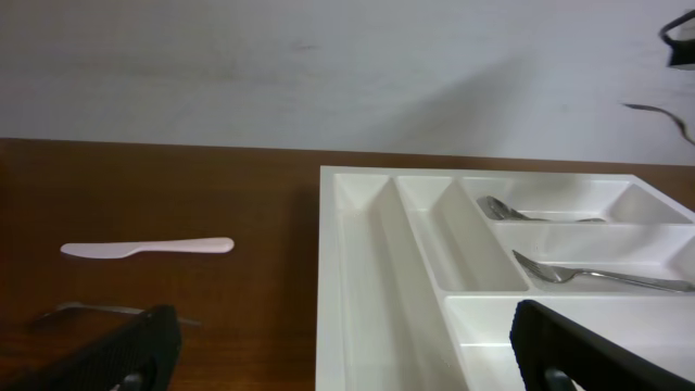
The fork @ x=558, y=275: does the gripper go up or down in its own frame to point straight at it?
down
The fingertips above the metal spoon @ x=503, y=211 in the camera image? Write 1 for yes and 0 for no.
0
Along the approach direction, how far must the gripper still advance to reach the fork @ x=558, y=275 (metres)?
~0.222 m
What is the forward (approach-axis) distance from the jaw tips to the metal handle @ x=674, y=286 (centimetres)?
~21.7 cm
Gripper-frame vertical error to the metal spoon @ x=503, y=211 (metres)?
down 0.142 m
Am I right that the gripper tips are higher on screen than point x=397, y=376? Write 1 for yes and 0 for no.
1
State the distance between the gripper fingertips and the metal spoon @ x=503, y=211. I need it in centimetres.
~40.5 cm
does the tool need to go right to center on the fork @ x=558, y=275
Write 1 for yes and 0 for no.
1
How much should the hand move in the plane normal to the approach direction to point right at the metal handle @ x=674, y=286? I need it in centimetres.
right 34.2 cm, down 17.3 cm
